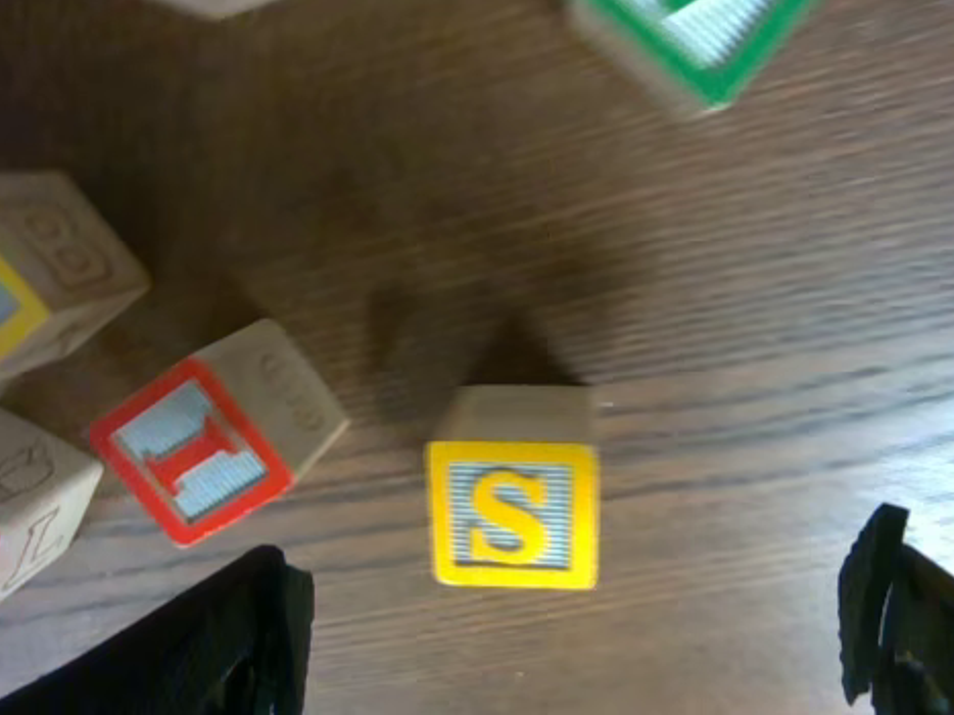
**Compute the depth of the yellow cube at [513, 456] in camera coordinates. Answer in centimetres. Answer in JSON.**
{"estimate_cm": 11.9}

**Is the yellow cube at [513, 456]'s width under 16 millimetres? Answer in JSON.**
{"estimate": false}

